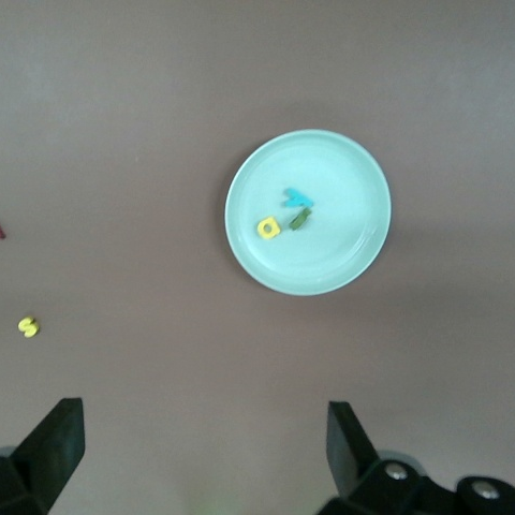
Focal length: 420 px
> You're looking through the wrist camera. How would you move to aim straight at the blue plate at (313, 260) (mm)?
right by 113 and up by 15
> How far should I advance the hand so its fingertips are level with the blue plate at (313, 260) (mm)?
372
